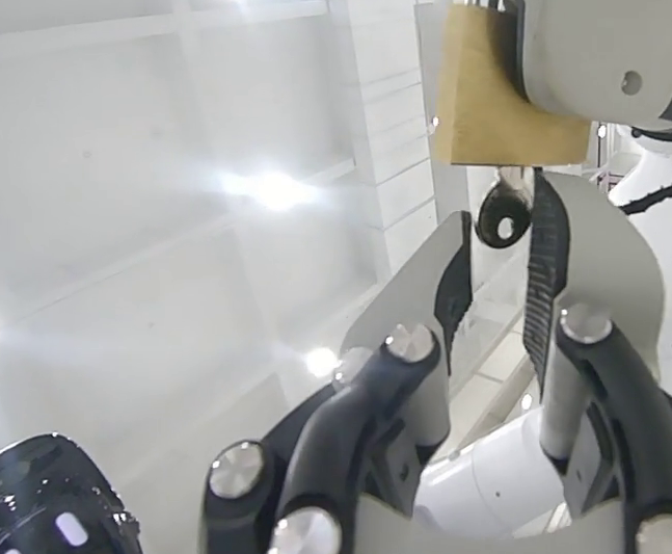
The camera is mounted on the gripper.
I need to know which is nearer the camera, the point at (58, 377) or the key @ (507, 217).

the key @ (507, 217)

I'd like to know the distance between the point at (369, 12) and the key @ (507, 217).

approx. 4.12 meters

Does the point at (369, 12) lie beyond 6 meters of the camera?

nope

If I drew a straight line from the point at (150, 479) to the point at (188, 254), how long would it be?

approx. 1.56 meters

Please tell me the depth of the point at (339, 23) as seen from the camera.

approx. 3.68 meters

